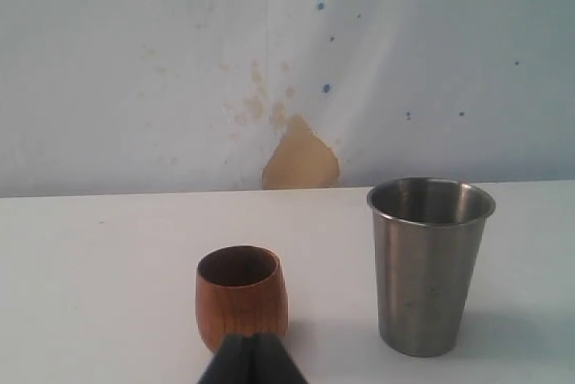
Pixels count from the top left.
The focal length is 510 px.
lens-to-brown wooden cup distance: 383 millimetres.
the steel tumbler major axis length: 142 millimetres.
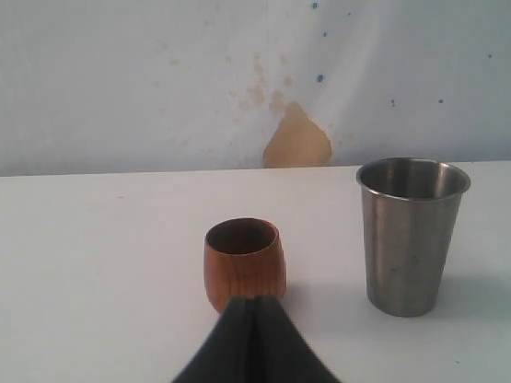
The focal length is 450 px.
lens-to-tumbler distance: 357 millimetres.
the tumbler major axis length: 143 millimetres.
